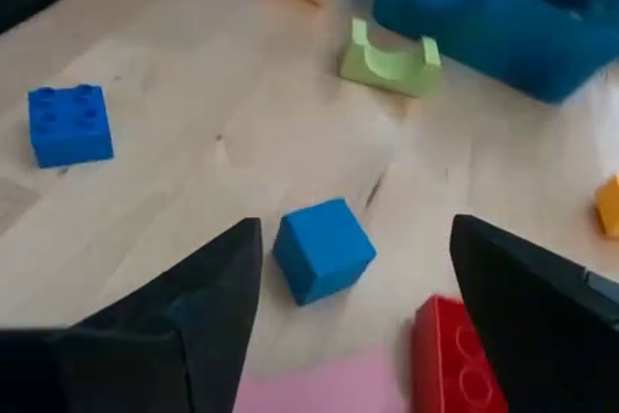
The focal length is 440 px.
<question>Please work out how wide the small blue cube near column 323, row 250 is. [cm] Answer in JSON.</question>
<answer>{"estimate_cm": 4.0}</answer>
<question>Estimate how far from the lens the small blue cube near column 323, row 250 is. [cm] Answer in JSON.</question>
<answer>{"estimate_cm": 17.4}</answer>
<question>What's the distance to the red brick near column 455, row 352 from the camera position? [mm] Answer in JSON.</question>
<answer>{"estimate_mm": 169}</answer>
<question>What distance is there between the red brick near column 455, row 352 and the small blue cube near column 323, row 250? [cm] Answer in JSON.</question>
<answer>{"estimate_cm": 6.4}</answer>
